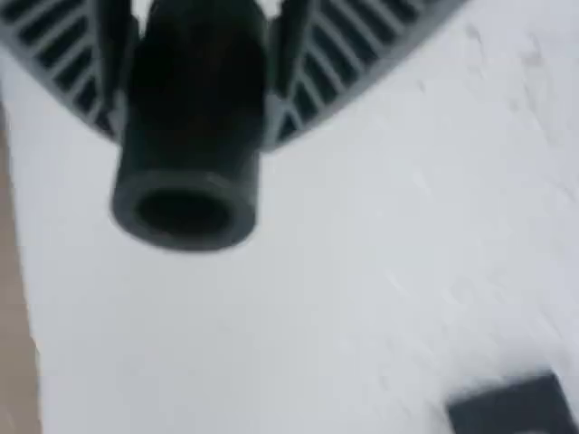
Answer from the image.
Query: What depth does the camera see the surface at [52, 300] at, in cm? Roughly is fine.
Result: 25 cm
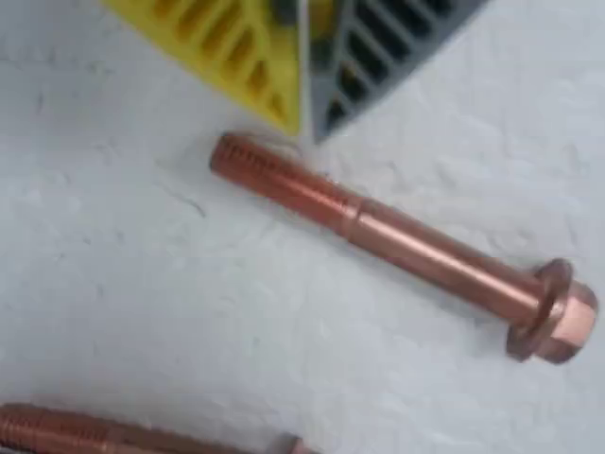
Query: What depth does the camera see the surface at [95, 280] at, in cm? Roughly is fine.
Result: 15 cm
